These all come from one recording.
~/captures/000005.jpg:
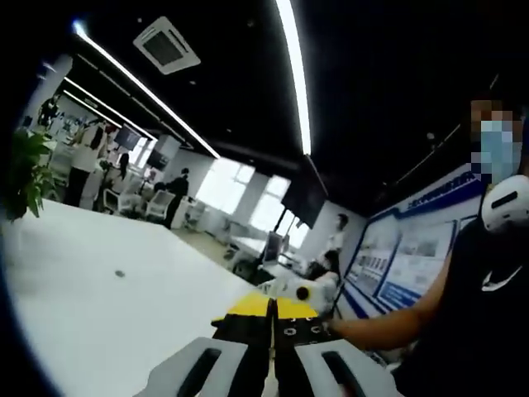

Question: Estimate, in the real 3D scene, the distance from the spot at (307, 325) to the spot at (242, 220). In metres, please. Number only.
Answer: 4.953

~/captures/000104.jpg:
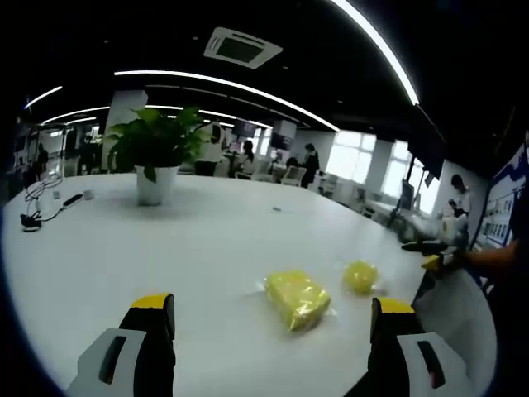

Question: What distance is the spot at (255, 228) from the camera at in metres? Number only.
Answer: 0.508

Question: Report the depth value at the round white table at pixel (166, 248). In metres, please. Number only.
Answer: 0.305

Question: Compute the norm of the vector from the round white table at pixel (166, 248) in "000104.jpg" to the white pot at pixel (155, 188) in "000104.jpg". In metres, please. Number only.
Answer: 0.251

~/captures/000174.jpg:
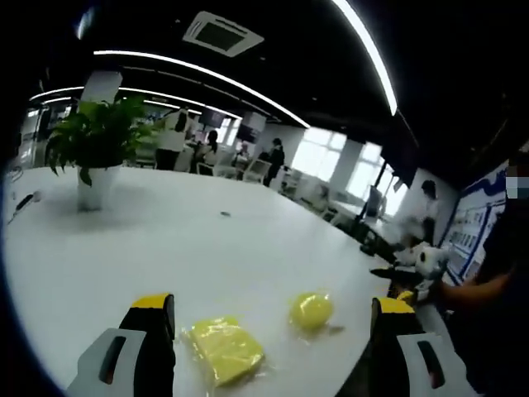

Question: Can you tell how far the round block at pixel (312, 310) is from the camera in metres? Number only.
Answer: 0.278

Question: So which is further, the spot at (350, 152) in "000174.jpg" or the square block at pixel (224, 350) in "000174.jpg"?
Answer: spot at (350, 152) in "000174.jpg"

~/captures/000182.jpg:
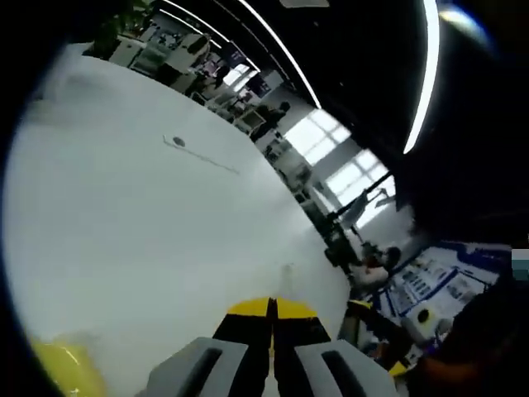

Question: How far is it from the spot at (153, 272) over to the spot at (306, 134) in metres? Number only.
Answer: 5.389

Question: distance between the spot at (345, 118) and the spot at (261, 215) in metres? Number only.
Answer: 5.017

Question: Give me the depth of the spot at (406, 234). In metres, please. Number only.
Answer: 3.473

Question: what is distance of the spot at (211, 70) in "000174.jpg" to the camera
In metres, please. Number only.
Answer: 2.604

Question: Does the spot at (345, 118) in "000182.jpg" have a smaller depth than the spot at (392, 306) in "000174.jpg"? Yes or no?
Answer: No

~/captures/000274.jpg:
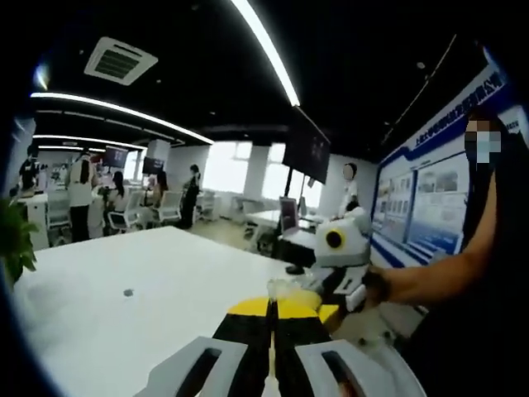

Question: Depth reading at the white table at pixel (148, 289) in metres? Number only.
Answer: 0.430

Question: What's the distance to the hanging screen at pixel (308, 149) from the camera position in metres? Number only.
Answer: 1.003

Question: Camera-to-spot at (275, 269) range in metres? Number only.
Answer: 0.833

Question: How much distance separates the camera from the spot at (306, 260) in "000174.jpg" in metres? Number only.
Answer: 0.536

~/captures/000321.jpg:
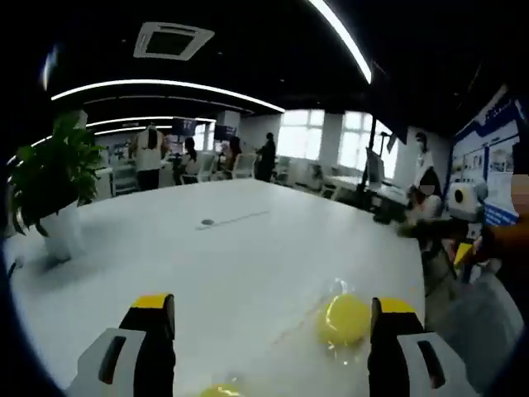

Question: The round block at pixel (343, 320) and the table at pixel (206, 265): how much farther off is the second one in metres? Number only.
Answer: 0.143

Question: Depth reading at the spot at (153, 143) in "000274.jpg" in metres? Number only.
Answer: 4.614

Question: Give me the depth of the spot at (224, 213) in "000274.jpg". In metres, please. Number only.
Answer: 4.971

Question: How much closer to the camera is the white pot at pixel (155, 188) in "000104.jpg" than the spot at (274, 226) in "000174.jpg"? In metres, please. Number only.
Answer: 0.248

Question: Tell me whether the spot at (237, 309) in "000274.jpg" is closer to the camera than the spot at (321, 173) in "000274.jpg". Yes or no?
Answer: Yes

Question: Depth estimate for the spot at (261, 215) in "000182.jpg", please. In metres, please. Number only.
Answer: 0.485

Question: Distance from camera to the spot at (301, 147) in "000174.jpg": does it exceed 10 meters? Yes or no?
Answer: No

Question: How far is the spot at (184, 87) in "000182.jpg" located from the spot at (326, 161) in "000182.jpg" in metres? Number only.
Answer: 3.913

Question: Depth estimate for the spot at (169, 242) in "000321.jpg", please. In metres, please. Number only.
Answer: 0.370

